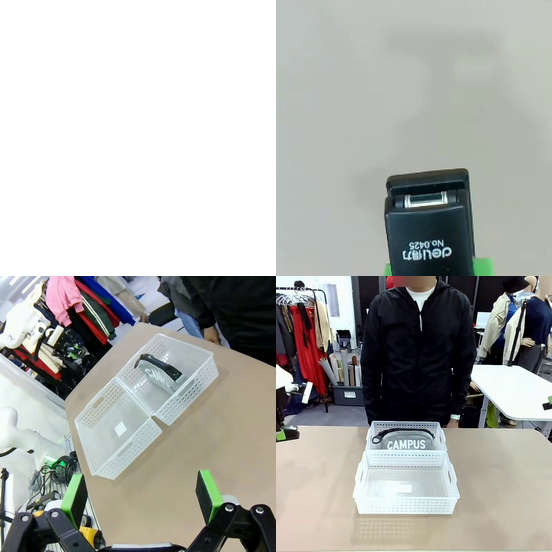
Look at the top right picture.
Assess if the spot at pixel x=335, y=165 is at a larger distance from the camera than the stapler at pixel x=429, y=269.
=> yes
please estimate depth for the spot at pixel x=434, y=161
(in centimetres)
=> It's 30.7 cm away.
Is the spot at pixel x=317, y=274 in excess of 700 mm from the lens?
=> no
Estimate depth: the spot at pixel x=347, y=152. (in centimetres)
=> 31.6 cm.
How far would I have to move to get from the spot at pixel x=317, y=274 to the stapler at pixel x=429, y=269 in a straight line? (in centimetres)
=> That's roughly 27.2 cm.
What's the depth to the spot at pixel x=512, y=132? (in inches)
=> Close to 11.5 in.
